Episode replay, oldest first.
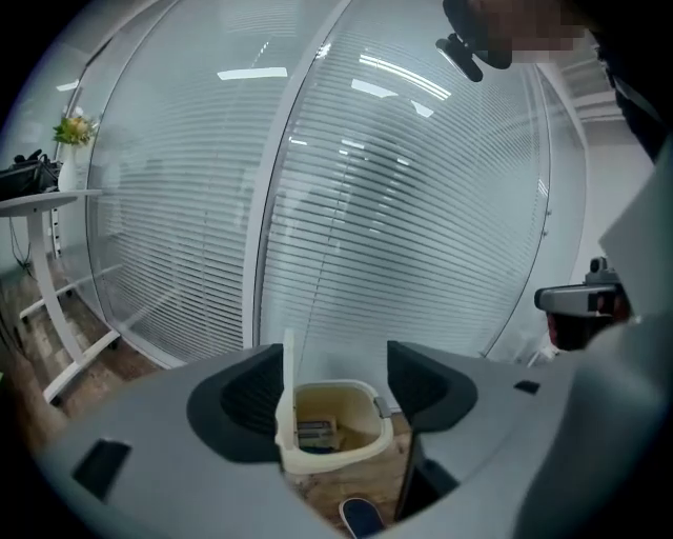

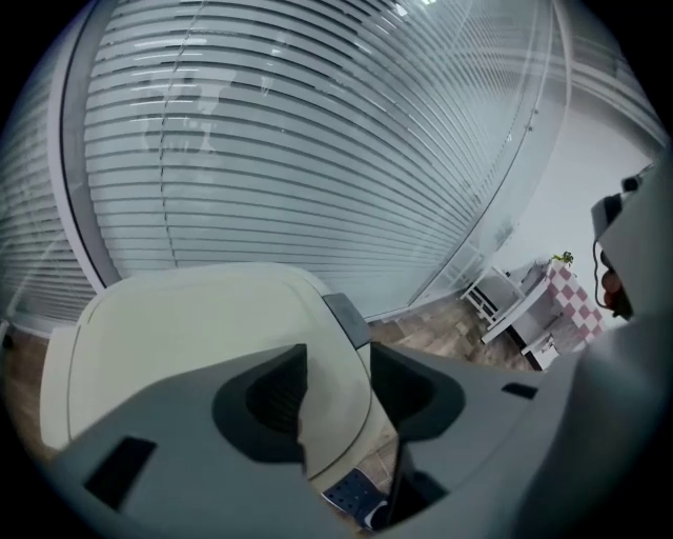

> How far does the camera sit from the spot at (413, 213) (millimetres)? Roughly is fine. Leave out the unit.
364
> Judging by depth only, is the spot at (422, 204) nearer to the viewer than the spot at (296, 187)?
No
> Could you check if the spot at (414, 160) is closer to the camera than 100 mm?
No
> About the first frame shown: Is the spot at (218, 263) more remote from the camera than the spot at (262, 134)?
Yes
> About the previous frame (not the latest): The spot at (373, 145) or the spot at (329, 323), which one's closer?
spot at (373, 145)
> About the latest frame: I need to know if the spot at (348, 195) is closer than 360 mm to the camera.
Yes
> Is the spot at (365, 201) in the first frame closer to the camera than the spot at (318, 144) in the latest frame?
No
